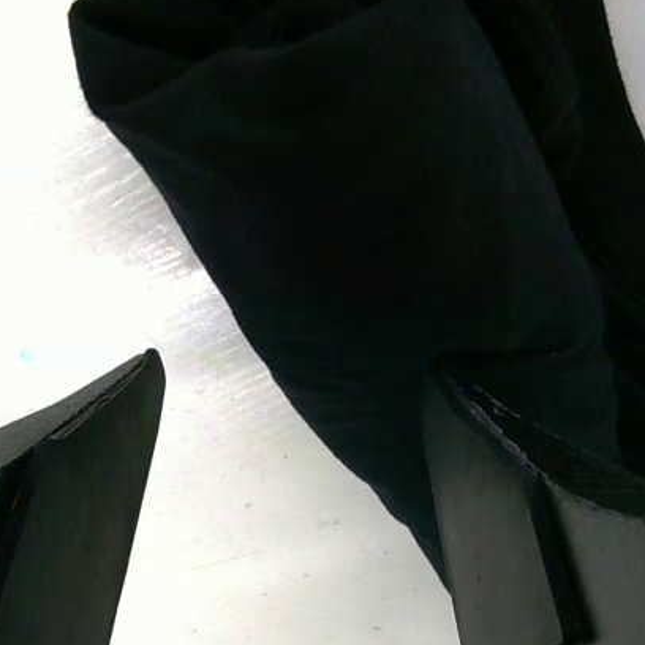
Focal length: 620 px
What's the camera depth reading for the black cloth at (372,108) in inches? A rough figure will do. ~5 in
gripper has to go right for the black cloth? yes
